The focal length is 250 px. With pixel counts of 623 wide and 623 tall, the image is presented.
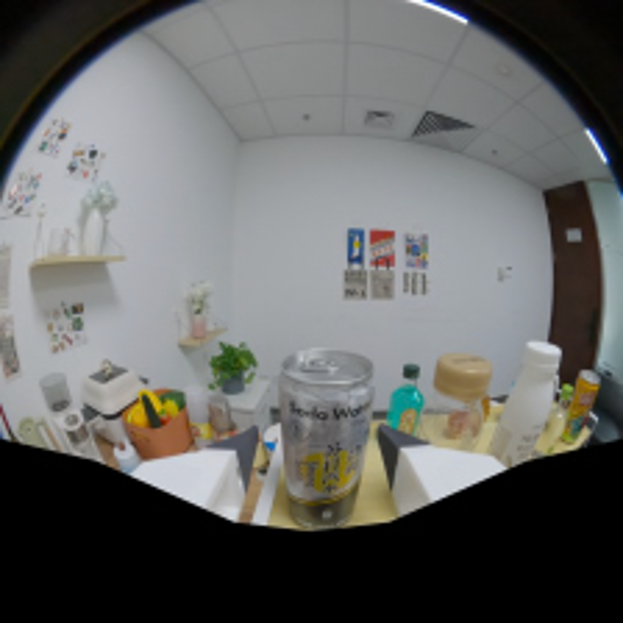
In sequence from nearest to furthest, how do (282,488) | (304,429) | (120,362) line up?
1. (304,429)
2. (282,488)
3. (120,362)

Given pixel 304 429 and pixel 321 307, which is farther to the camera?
pixel 321 307

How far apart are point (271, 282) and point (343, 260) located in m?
0.608

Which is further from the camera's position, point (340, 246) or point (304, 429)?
point (340, 246)

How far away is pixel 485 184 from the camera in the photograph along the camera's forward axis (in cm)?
167.1

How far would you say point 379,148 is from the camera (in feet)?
5.632

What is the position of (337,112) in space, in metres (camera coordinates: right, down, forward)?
(0.201, -1.541, 1.368)

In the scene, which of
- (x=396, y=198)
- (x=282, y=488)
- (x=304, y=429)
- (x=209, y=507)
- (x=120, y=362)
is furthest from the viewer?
(x=396, y=198)

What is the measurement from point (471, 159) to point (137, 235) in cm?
277.8

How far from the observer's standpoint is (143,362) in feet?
2.932

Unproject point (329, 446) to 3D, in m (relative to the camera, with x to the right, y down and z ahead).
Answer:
(0.009, 0.070, 0.115)

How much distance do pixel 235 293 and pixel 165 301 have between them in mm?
913

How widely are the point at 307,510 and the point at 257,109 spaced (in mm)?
2062

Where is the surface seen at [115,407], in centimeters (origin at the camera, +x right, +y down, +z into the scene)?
(-56.6, 27.2, 48.2)

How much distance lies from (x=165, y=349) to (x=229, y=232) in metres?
1.133

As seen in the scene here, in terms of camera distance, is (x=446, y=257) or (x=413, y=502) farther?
(x=446, y=257)

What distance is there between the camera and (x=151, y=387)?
941 mm

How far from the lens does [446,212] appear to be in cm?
175.7

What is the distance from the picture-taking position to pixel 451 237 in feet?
5.855

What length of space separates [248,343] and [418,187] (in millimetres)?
2005

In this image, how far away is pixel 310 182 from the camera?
180.7cm

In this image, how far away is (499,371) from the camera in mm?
1912

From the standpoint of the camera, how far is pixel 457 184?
5.593 ft
